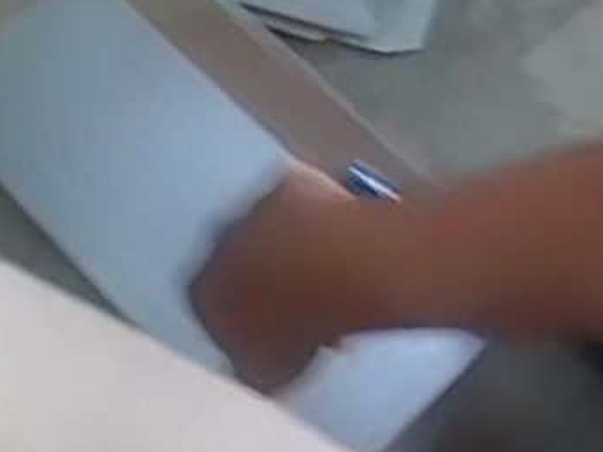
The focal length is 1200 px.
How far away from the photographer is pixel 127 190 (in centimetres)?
77.1

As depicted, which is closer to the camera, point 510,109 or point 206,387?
point 206,387

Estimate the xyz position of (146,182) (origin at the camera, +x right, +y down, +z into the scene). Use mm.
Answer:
(-100, -28, 773)

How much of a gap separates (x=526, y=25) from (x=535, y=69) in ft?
0.113

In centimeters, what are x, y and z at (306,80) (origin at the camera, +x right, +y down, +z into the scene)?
(0.3, -9.8, 80.9)

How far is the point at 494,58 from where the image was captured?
848 mm

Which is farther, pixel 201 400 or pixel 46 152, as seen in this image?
pixel 46 152

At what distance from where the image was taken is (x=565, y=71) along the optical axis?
33.44 inches

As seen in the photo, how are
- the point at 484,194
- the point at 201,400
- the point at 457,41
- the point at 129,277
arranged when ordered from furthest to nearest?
the point at 457,41
the point at 129,277
the point at 484,194
the point at 201,400

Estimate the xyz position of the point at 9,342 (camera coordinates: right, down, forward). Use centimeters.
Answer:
(-5.2, 2.1, 21.0)

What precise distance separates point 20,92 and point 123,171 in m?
0.093

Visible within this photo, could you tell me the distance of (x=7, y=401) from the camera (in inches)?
8.22

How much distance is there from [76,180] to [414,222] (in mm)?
430

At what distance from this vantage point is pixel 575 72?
0.849 meters

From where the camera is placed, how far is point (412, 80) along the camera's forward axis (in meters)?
0.822

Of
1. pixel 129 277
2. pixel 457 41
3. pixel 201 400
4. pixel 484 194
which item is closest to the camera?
pixel 201 400

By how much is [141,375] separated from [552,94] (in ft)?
2.148

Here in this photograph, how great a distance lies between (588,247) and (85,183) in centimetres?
47.7

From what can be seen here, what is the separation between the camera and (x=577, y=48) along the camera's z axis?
858 mm

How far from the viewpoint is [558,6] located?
86.5cm

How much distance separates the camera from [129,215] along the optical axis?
2.523 ft

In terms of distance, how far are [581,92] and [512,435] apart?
245 millimetres

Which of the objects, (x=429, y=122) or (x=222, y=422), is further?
(x=429, y=122)
